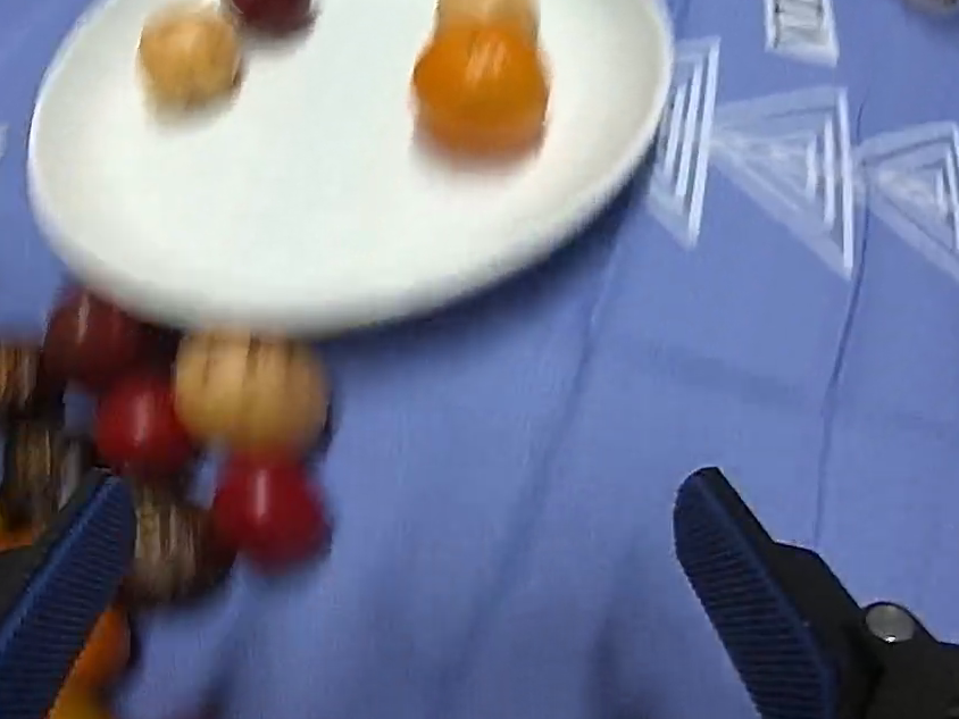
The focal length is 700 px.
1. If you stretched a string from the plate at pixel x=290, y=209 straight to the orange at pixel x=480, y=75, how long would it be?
~8 cm
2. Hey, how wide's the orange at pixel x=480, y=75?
5 cm, roughly.
